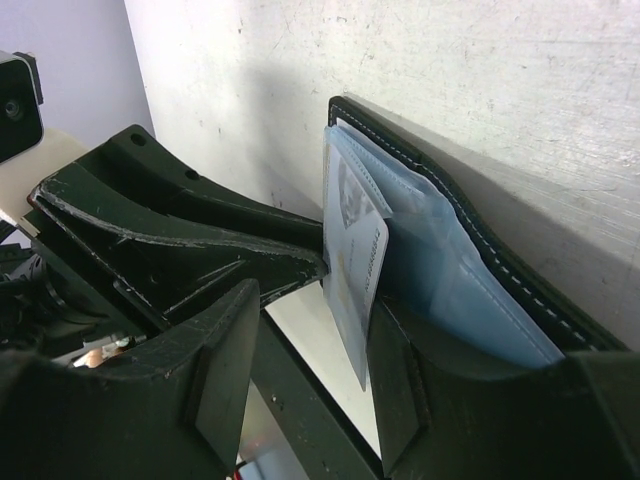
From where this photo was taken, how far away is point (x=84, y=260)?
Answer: ~17.9 centimetres
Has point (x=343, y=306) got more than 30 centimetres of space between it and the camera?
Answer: No
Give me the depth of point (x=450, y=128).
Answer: ~11.4 centimetres
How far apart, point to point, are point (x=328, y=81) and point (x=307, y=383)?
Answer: ~21.9 centimetres
